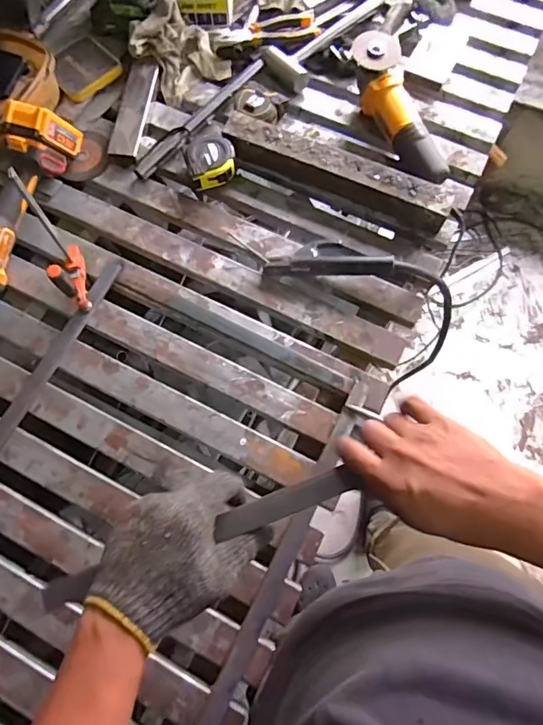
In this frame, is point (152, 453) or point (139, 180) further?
point (139, 180)

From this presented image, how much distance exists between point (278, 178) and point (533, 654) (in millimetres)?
737

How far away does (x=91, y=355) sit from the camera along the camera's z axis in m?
0.705

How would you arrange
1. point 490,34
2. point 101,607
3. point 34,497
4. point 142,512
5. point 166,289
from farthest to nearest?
point 490,34 > point 166,289 > point 34,497 > point 142,512 > point 101,607

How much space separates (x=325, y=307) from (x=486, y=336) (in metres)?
1.071

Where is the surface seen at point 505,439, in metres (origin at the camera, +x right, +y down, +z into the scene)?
(0.738, 0.240, 1.512)

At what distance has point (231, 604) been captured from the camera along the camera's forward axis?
0.621 m

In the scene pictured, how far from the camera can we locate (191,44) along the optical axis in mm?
831

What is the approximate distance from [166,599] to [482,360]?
1.439 metres

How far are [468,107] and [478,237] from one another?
0.923m

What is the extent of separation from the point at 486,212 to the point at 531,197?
161mm

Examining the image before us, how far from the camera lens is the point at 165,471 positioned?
664 millimetres

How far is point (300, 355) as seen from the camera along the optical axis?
27.58 inches

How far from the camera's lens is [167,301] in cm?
72.8

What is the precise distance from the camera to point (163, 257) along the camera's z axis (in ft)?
2.470

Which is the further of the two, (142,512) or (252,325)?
(252,325)

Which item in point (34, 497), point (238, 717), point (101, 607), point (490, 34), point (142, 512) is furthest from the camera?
point (490, 34)

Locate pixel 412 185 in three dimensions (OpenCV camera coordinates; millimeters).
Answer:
(222, -280, 735)

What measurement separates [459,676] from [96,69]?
1.032 meters

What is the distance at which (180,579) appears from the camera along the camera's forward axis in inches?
15.28

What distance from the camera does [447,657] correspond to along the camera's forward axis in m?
0.337

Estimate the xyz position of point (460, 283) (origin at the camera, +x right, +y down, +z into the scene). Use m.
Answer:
(0.669, -0.282, 1.671)

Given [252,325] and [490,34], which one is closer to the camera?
[252,325]
